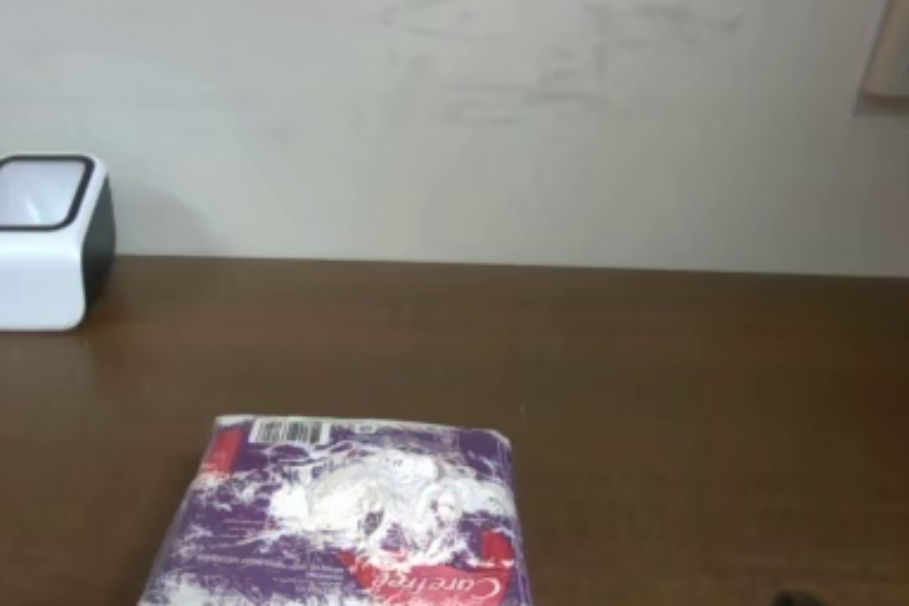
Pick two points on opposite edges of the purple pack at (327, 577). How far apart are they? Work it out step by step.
Physical span: about 12.3 cm
Edges: (155, 568), (528, 589)
Span in the image = sqrt((528 - 155)^2 + (589 - 568)^2) = 374 px
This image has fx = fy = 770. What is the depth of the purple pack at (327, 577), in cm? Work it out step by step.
Depth = focal length * physical span / span in the image = 770 * 12.3 / 374 = 25.3 cm
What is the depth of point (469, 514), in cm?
27.6
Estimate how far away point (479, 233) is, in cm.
61.8
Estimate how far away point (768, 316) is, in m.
0.558
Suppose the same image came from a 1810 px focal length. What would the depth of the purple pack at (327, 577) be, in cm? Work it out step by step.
Depth = focal length * physical span / span in the image = 1810 * 12.3 / 374 = 59.5 cm
